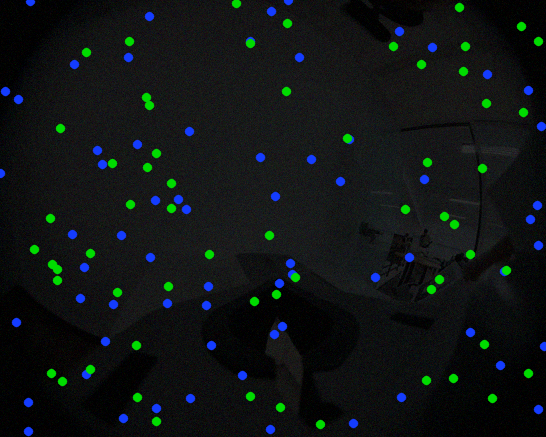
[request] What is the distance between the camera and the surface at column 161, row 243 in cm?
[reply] Estimated at 34.7 cm.
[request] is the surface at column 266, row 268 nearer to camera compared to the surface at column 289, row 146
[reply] Yes
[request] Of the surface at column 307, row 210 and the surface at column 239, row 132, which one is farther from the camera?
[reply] The surface at column 307, row 210 is more distant.
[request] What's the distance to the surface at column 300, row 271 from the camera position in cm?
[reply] Roughly 33.1 cm from the viewpoint.
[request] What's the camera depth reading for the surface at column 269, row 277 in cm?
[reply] Somewhere near 25.8 cm.
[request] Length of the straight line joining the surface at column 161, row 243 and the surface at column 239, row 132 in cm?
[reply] 46.2 cm or so.
